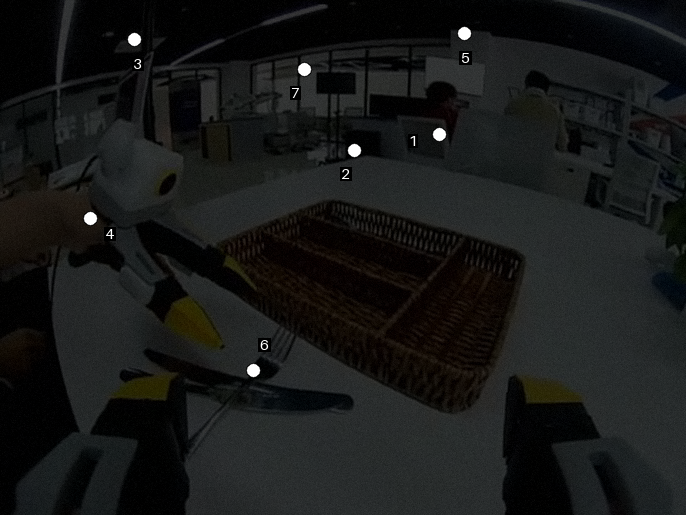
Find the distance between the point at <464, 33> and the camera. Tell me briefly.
Roughly 373 centimetres from the viewpoint.

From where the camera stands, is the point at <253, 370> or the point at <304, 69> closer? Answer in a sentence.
The point at <253, 370> is closest.

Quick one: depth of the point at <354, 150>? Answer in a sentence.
Its depth is about 422 centimetres.

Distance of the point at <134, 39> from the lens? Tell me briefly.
Approximately 302 centimetres.

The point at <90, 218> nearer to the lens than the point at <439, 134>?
yes

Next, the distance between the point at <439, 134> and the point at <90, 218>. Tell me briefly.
Straight line: 181 centimetres.

